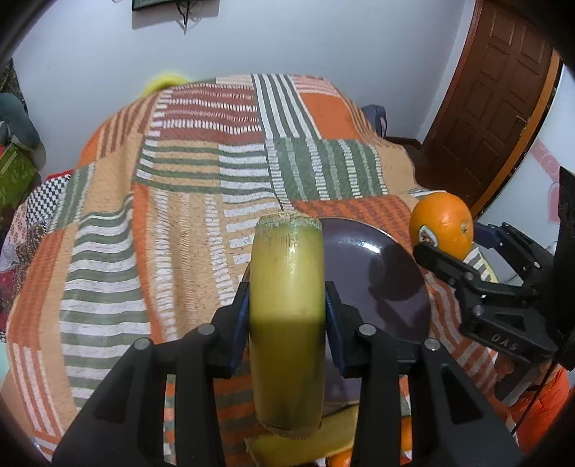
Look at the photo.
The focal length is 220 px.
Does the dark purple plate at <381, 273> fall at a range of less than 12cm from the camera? No
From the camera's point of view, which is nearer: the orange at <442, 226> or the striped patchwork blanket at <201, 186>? orange
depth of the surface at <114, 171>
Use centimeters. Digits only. 24.1
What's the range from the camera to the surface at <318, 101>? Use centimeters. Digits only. 43.8
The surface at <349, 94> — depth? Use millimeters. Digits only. 1220
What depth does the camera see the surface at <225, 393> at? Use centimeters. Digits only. 14.0
